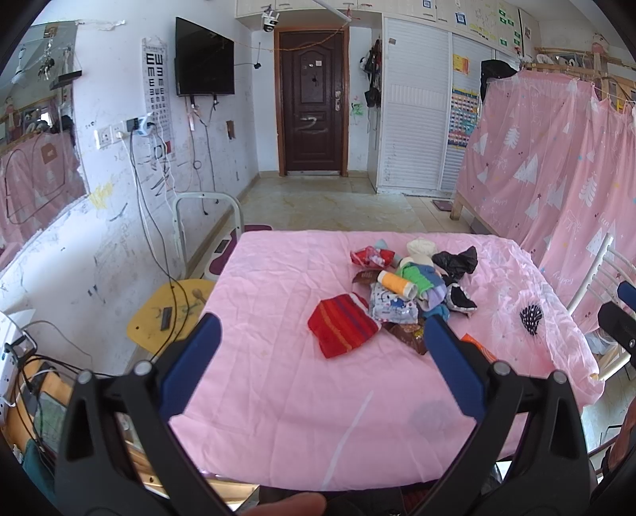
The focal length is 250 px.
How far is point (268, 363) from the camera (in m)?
0.231
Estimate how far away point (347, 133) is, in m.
2.794
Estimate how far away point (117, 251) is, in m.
0.798
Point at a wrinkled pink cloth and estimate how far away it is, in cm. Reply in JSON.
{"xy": [277, 414], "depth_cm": 18.3}
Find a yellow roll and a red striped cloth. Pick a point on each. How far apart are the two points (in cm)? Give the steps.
Yellow roll: at (402, 287), depth ≈ 24.8 cm
Red striped cloth: at (341, 323), depth ≈ 25.9 cm
Gap in the image plane ≈ 7.6 cm
Depth gap = 25.9 − 24.8 = 1.1 cm
Total distance = √(gap in the image plane² + depth gap²) = √(7.6² + 1.1²) = 7.7 cm
